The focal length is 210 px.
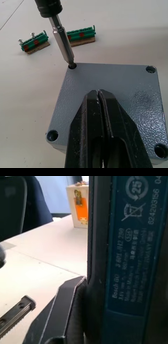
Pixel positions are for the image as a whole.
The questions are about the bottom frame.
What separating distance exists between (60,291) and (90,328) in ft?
0.061

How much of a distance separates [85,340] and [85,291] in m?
0.023

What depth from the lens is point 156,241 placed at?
0.196 feet

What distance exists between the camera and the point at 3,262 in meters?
0.158

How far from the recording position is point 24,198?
1.136 meters

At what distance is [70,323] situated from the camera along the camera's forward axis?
2.55 inches

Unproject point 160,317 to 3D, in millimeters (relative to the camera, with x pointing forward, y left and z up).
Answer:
(69, -26, -20)

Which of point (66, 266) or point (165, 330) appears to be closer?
point (165, 330)

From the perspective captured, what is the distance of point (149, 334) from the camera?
7.2 centimetres

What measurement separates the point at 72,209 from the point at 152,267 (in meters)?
0.661

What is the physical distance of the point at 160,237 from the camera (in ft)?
0.195

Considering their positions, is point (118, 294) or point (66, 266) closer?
point (118, 294)

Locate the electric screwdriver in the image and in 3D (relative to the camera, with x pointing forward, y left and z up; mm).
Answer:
[138, 251], at (62, -16, 3)

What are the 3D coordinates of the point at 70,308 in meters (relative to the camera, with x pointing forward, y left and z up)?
(0.070, 0.004, -0.016)

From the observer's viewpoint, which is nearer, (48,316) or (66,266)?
(48,316)

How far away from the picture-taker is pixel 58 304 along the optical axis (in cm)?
7.2

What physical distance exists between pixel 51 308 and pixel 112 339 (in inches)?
0.98

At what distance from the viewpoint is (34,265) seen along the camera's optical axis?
0.524 meters
